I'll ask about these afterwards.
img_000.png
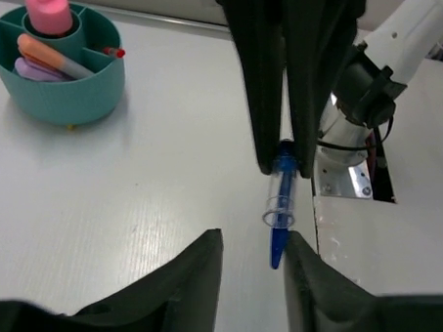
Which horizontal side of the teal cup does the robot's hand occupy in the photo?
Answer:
right
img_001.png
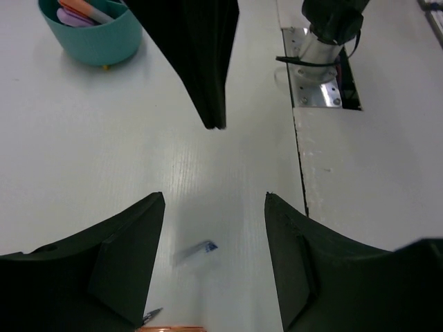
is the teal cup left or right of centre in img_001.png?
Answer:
left
